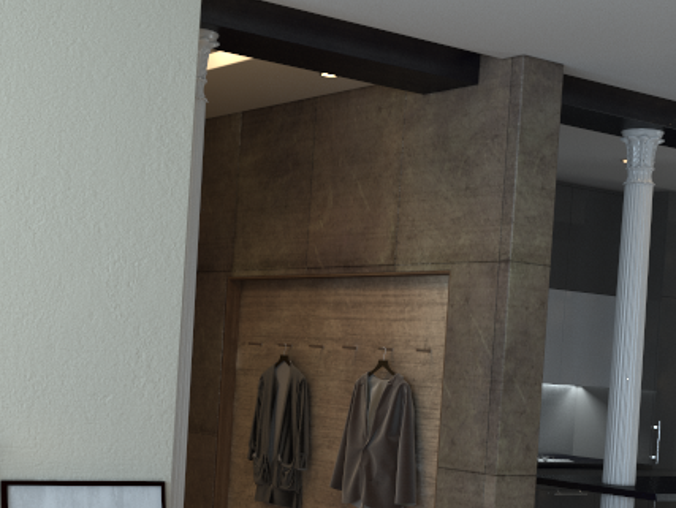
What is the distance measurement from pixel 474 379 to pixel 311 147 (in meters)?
1.89

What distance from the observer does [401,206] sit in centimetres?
733

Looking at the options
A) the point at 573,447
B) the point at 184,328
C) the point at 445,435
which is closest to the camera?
the point at 184,328

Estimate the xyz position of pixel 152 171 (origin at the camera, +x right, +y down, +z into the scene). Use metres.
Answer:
(-0.72, -0.32, 5.49)

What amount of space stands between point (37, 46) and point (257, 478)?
11.9ft

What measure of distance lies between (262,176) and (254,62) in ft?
4.10

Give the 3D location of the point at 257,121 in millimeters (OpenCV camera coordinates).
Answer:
(-485, -786, 8458)

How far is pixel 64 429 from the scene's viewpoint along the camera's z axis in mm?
5217

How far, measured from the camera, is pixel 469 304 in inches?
270

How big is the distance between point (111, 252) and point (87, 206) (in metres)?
0.20

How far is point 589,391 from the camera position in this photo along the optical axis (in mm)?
11279

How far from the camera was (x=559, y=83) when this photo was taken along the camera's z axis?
6894mm

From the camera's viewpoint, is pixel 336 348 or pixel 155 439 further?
pixel 336 348

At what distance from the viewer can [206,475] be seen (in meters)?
8.52

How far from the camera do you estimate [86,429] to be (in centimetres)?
527

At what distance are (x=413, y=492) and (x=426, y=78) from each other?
2.05m

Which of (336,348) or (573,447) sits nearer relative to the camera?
(336,348)

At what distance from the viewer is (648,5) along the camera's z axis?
5.81 metres

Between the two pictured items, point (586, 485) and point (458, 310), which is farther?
point (586, 485)

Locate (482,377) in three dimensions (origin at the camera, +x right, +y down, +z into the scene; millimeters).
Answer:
(685, 591, 6732)

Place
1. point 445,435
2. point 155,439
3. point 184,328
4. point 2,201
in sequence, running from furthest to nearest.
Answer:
point 445,435
point 184,328
point 155,439
point 2,201

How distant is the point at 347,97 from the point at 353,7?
1.75 metres

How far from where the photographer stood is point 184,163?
5585 mm
